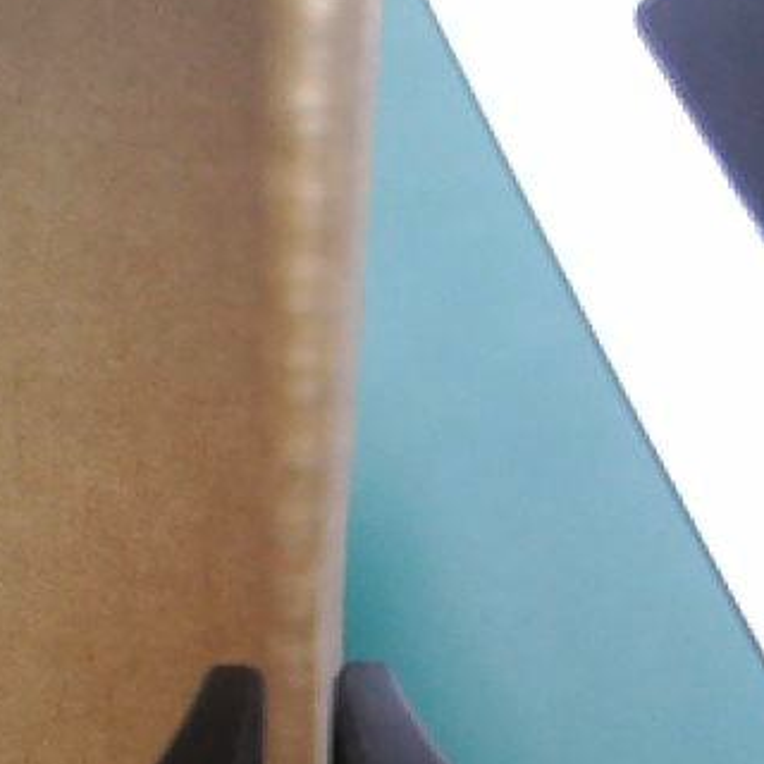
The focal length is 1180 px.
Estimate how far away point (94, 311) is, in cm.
15.9
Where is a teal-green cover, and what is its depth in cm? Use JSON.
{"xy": [535, 586], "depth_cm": 36.9}
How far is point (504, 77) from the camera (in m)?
0.622
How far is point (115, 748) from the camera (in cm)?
18.1
